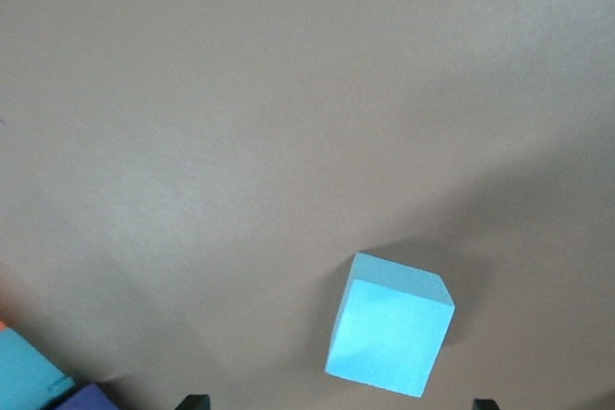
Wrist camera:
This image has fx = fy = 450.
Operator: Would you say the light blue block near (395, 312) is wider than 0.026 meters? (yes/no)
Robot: Yes.
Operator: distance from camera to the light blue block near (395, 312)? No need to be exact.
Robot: Approximately 0.25 meters.
